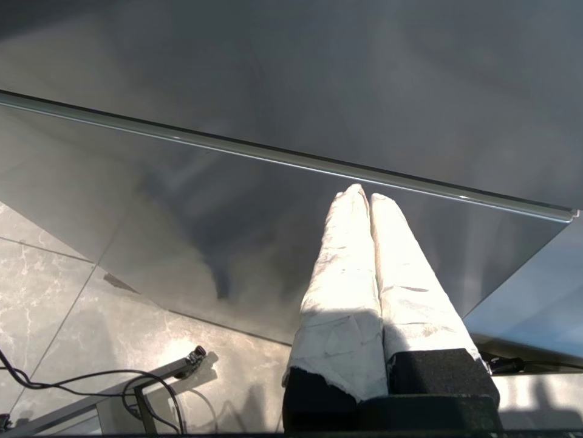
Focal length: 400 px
1. Which has more distance from the camera: point <439, 51> or point <39, 247>? Format: JSON
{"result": "point <39, 247>"}
2. Say the depth of point <174, 154>. (in centimeters) Format: JSON
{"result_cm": 27.7}
3. Can you tell me whether point <297, 179> or point <17, 361> is closer to the camera? Format: JSON
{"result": "point <297, 179>"}
4. Tell me how far into the scene point <273, 413> sits, measured from the camera. (in centimeters) Format: JSON
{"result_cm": 84.7}
5. Give me the depth of point <276, 273>. (in centimeters) Format: JSON
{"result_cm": 45.3}
6. Please compute the straight-line distance between point <17, 361> and point <276, 273>. (in centimeters) Format: JSON
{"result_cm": 82.7}
7. distance point <297, 179> and point <39, 247>
(in centimeters) Format: JSON
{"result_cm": 107.0}
